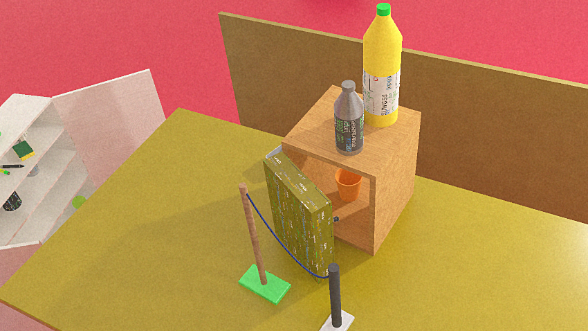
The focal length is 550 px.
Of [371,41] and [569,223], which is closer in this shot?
[371,41]

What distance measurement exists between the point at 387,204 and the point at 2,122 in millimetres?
1685

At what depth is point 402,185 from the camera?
1.500 metres

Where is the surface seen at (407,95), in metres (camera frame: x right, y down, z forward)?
(0.402, -0.246, 1.943)

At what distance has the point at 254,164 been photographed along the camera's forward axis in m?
1.776

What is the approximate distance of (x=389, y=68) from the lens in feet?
4.138

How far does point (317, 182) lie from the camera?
1.627m

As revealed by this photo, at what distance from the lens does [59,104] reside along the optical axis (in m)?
2.387

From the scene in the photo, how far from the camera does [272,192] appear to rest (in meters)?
1.420

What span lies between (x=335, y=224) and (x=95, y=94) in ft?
4.591

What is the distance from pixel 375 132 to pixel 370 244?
0.989ft

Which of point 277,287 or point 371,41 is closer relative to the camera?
point 371,41

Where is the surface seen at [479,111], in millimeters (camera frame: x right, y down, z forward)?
(622, -182, 1845)

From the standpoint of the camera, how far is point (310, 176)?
61.85 inches

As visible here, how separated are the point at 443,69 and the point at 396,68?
59.3 cm

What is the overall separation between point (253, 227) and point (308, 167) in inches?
13.03

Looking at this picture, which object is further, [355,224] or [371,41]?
[355,224]

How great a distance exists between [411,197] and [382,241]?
0.190m

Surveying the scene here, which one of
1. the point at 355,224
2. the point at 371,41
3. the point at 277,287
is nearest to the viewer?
the point at 371,41

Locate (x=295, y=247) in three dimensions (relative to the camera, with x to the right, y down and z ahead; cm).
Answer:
(0.5, 21.8, 146.4)

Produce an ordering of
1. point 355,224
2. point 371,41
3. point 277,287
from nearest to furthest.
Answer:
point 371,41 → point 277,287 → point 355,224

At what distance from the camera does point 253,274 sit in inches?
57.48

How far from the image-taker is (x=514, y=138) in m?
1.851
